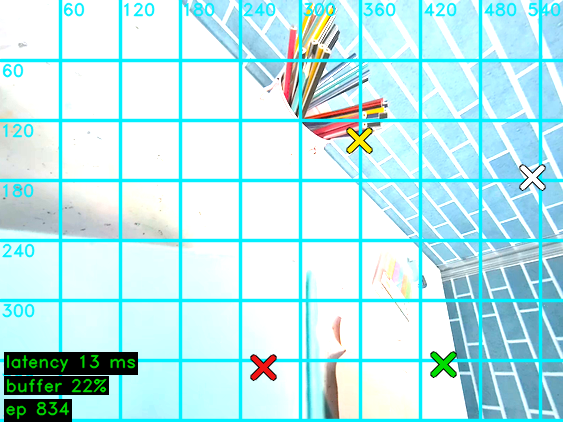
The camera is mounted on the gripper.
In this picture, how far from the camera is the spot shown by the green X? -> 50.7 centimetres
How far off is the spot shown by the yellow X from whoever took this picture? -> 53.5 centimetres
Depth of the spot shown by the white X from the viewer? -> 49.3 centimetres
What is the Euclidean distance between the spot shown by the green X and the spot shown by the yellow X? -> 49.6 centimetres
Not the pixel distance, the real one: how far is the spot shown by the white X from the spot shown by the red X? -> 68.4 centimetres
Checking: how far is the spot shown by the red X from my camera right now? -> 7.2 centimetres
